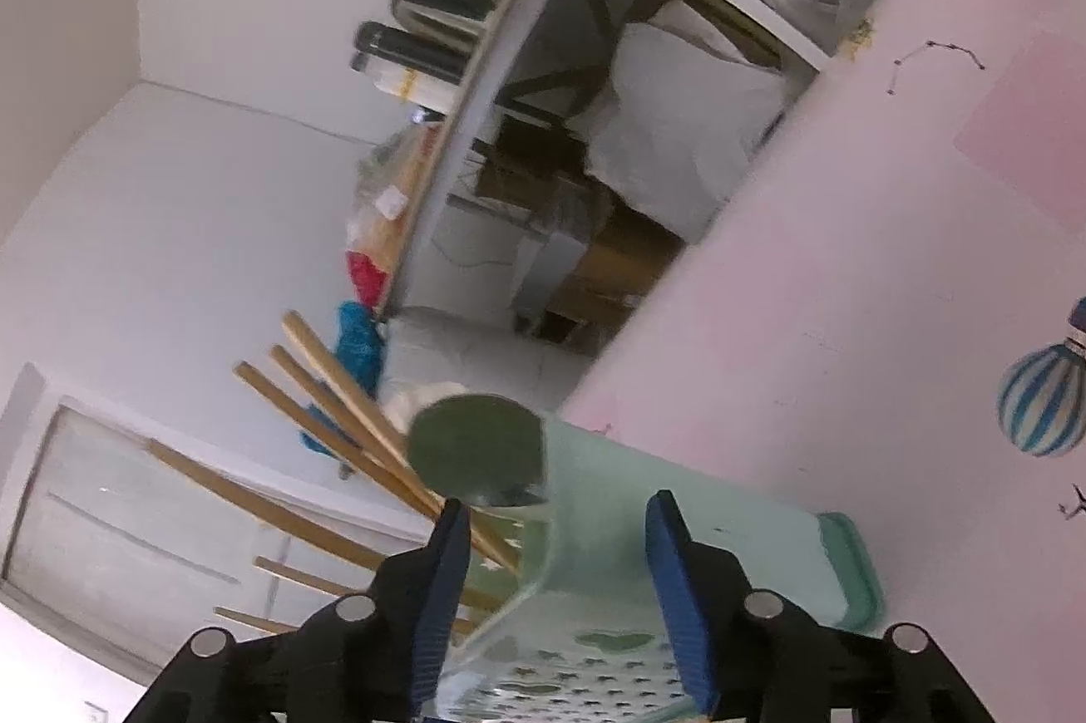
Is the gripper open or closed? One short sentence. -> The gripper is open.
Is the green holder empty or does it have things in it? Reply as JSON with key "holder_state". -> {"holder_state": "has things in it"}
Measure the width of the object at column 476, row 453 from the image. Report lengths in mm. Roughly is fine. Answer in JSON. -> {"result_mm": 37}
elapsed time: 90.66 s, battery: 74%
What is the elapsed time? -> 90.66 s
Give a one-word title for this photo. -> Gripper
